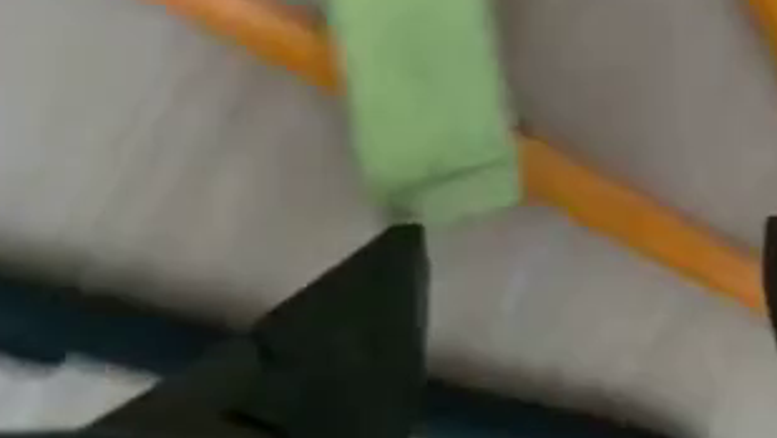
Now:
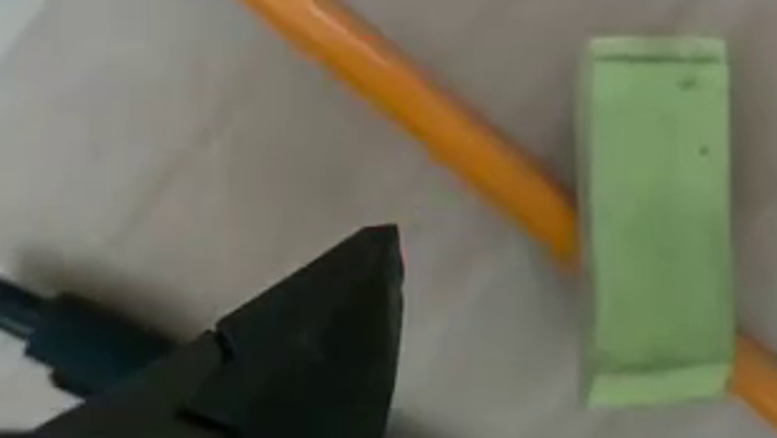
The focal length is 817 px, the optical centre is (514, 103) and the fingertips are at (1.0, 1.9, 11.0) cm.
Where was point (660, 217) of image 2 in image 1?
[414, 23]
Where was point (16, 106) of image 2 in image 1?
out of view
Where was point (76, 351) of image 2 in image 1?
out of view
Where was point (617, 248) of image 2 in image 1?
[376, 65]
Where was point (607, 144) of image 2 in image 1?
out of view
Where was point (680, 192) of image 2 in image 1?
out of view
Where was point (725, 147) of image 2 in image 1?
out of view
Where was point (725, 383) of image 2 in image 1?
[519, 187]
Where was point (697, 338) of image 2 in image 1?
[477, 143]
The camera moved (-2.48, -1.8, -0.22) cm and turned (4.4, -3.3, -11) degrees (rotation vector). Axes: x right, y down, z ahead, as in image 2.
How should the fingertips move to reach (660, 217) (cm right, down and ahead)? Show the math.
Same point in image 1: (414, 23)
Lens distortion: small
Corrected for the turn = (414, 23) rotated by (-4.4, 3.3, 11) degrees = (473, 73)
Disparity in x = 473 - 660 = -187 px
Pixels from centre = 473 - 514 = -41 px
Depth = (focal length · move right - pixels from centre · move ahead) / disparity = (817 · (-2.48) - (-41) · (-0.22)) / (-187) = (-2026.16 - 9.02) / (-187) = -2035.18 / (-187) = 10.9 cm
Right of the camera = (x - centre x) · depth / focal length = (660 - 514) · 10.9 / 817 = 1.9 cm
Down from the camera = (y - centre y) · depth / focal length = (217 - 103) · 10.9 / 817 = 1.5 cm
Offset = (right, down, depth) - fingertips = (1.9, 1.5, 10.9) - (1.0, 1.9, 11.0) = (0.9, -0.4, -0.1) cm
Is that point where the fingertips would close? yes
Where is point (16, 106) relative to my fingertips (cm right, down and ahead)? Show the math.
Same point in image 1: out of view, so can't triangulate
Depth by eye ≈ 11.1 cm
Right of the camera = (x - centre x) · depth / focal length = (16 - 514) · 11.1 / 817 = -6.8 cm
Down from the camera = (y - centre y) · depth / focal length = (106 - 103) · 11.1 / 817 = 0.0 cm
Offset = (right, down, depth) - fingertips = (-6.8, 0.0, 11.1) - (1.0, 1.9, 11.0) = (-7.8, -1.9, 0.1) cm
Is that point where the fingertips would close? no
